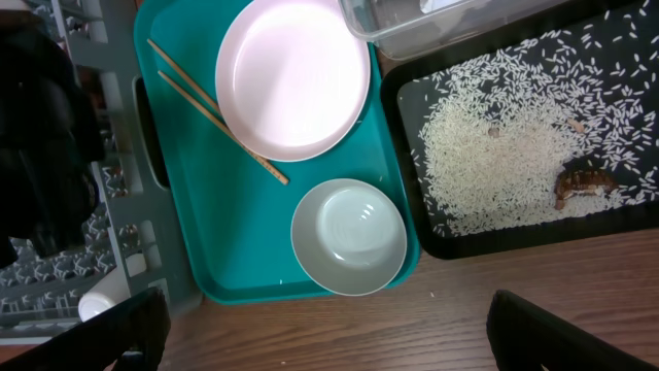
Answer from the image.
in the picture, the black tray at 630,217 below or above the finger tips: above
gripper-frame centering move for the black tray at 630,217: 0.255m to the right, 0.071m down
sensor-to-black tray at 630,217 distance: 0.279m
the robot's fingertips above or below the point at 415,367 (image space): above
